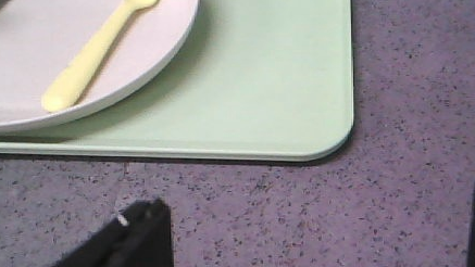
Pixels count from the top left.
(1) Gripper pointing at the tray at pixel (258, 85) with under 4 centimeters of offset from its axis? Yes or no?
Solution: no
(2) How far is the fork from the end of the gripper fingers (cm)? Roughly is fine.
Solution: 31
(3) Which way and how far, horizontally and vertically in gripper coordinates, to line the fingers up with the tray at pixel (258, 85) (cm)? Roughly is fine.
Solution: left by 4, then down by 6
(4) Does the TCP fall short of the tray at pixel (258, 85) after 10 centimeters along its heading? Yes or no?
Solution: yes
